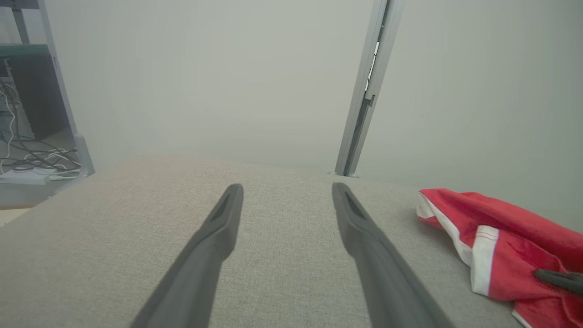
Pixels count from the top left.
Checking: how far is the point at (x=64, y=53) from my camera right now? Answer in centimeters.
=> About 65.7 centimeters from the camera.
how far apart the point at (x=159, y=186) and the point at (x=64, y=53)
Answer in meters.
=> Roughly 0.711 meters.
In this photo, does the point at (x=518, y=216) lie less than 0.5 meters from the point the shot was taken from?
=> yes
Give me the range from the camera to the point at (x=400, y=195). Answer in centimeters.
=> 39.5 centimeters from the camera.
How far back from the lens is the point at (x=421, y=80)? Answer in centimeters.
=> Estimated at 60.0 centimeters.
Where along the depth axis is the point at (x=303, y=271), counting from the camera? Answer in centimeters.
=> 22.6 centimeters.
